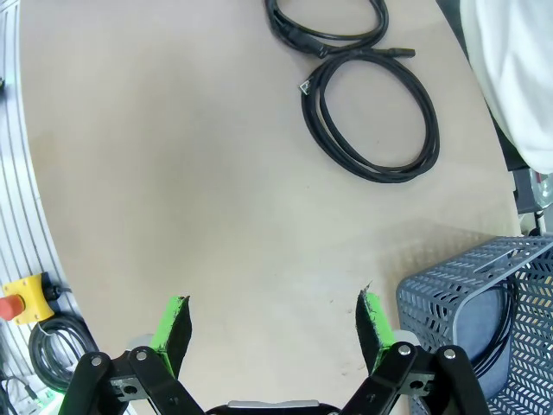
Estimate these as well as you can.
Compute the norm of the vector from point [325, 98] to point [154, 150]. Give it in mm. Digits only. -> 195
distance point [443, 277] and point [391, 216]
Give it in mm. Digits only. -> 92
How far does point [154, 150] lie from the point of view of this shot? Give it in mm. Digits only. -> 310
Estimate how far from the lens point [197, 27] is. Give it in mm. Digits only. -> 312
